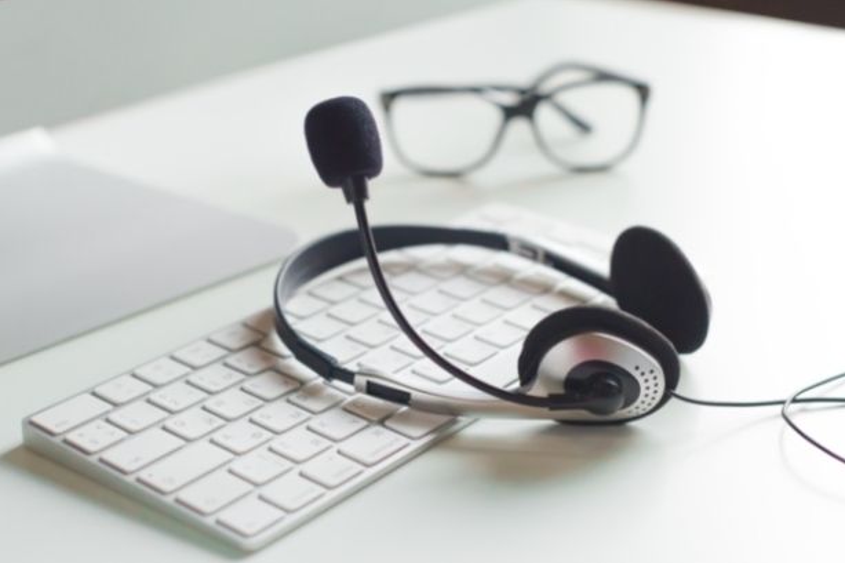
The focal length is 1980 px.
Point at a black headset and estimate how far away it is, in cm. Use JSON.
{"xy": [554, 349], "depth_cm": 79.2}
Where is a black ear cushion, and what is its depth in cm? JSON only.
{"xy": [592, 324], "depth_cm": 78.3}
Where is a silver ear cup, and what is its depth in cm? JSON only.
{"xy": [601, 353], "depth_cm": 78.3}
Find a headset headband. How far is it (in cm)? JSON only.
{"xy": [394, 239], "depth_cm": 95.7}
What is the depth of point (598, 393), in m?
0.79
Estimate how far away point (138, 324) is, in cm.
90.0
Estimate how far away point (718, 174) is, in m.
1.09
